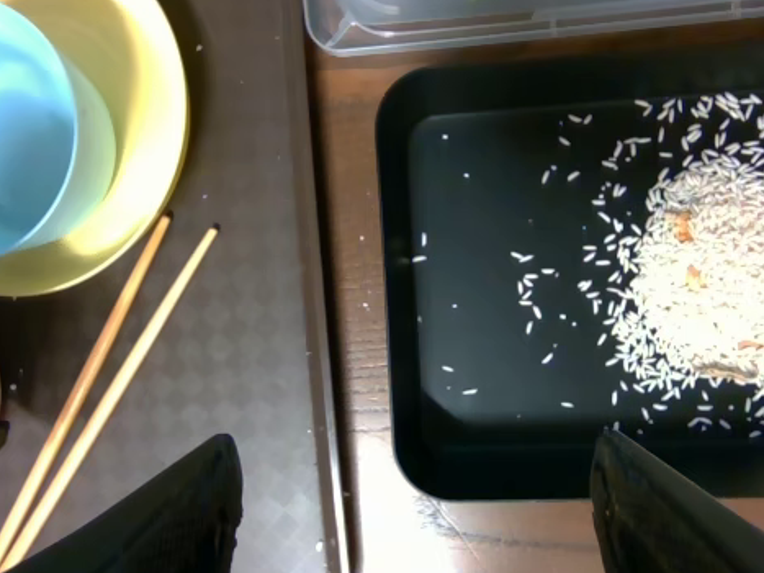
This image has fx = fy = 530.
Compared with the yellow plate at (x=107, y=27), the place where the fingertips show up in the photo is lower.
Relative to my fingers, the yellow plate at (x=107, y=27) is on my left.
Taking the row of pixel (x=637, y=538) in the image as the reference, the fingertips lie above it.
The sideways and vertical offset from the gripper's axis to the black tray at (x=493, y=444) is 43 mm right and 113 mm down.
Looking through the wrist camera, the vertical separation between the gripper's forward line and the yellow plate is 79 mm up.
